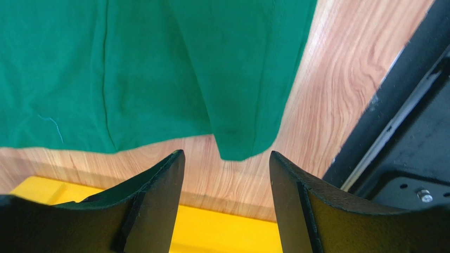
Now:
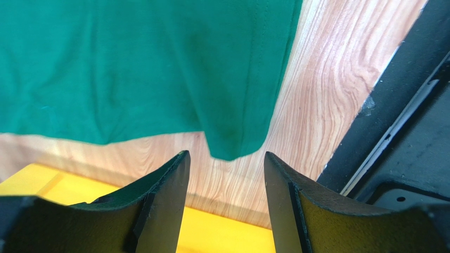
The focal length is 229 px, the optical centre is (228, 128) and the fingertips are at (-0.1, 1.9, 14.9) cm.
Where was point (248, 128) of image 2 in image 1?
[260, 128]
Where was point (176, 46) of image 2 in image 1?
[190, 52]
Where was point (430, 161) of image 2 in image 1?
[429, 149]
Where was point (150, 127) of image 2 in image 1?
[161, 133]
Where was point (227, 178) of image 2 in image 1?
[238, 177]
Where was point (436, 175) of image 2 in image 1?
[435, 162]
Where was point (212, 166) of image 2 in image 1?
[223, 167]
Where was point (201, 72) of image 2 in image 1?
[214, 77]
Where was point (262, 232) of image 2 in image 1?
[270, 226]
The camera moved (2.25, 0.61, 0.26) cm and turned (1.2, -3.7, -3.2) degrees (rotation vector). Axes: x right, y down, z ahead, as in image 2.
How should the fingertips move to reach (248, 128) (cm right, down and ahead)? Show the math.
In image 1: (260, 128)
Lens distortion: small
Without the rotation = (260, 128) rotated by (-1.2, 3.7, 3.2) degrees = (275, 135)
Parallax in x = 275 − 248 = 27 px
Pixels from centre = 275 − 228 = 47 px
Depth = (focal length × move right − pixels from centre × move ahead) / parallax = (229 × 2.25 − 47 × 0.26) / 27 = (515.25 − 12.22) / 27 = 503.03 / 27 = 18.6 cm
Right of the camera = (x − centre x) × depth / focal length = (248 − 228) × 18.6 / 229 = 1.6 cm
Down from the camera = (y − centre y) × depth / focal length = (128 − 128) × 18.6 / 229 = 0.0 cm
Offset = (right, down, depth) − fingertips = (1.6, 0.0, 18.6) − (-0.1, 1.9, 14.9) = (1.7, -1.9, 3.7) cm
Between the fingers? no
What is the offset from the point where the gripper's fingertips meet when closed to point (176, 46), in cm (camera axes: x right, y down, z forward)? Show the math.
In image 1: (190, 52)
Lens distortion: small
Without the rotation = (190, 52) rotated by (-1.2, 3.7, 3.2) degrees = (209, 56)
Parallax in x = 209 − 176 = 33 px
Pixels from centre = 209 − 228 = -19 px
Depth = (focal length × move right − pixels from centre × move ahead) / parallax = (229 × 2.25 − (-19) × 0.26) / 33 = (515.25 − (-4.94)) / 33 = 520.19 / 33 = 15.8 cm
Right of the camera = (x − centre x) × depth / focal length = (176 − 228) × 15.8 / 229 = -3.6 cm
Down from the camera = (y − centre y) × depth / focal length = (46 − 128) × 15.8 / 229 = -5.7 cm
Offset = (right, down, depth) − fingertips = (-3.6, -5.7, 15.8) − (-0.1, 1.9, 14.9) = (-3.5, -7.6, 0.9) cm
Between the fingers? no
